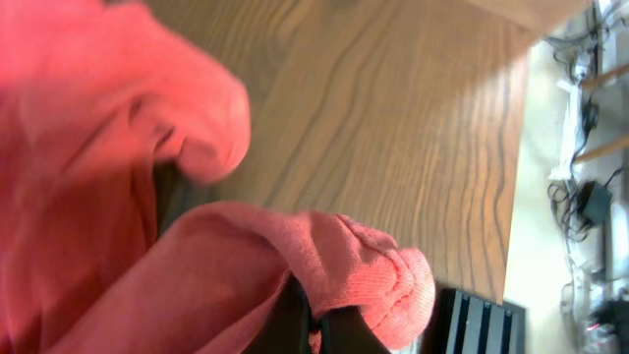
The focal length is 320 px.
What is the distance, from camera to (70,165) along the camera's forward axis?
0.23m

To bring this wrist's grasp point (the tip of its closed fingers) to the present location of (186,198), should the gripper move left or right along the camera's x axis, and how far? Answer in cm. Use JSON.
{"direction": "left", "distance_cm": 10.3}

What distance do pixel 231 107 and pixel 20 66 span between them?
0.543 ft

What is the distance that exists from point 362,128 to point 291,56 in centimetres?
10.3

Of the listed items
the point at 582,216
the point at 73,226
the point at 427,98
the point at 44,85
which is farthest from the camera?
the point at 582,216

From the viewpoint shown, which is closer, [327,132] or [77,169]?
[77,169]

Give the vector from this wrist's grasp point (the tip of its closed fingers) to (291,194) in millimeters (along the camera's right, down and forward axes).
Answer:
(-17, -19, 184)

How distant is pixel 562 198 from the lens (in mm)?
1170

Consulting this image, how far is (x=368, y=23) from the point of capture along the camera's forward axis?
35.6 centimetres

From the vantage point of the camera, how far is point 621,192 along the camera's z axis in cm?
122.1

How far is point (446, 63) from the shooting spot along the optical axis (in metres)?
0.36

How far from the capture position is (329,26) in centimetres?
34.4

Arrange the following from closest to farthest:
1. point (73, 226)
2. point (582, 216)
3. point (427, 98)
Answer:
point (73, 226), point (427, 98), point (582, 216)

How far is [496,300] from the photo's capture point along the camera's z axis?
284 mm

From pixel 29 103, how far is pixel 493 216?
0.41 meters

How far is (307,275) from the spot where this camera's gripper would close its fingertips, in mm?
14

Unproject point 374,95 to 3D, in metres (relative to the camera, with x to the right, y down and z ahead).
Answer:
(0.065, -0.082, 0.327)

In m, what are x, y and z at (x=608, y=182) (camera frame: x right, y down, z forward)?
(1.155, 0.026, 1.227)

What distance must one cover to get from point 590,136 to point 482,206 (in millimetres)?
1383

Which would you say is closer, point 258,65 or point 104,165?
point 104,165

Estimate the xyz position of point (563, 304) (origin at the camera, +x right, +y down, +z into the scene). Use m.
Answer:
(0.836, 0.427, 1.047)

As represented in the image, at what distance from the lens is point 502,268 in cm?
29.4

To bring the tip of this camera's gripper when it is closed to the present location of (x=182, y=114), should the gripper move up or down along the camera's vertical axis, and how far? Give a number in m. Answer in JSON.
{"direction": "up", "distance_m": 0.083}

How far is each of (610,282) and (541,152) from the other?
1.628ft

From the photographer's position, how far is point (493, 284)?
0.29 meters

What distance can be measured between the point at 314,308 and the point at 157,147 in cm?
21.8

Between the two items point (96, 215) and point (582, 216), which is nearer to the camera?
point (96, 215)
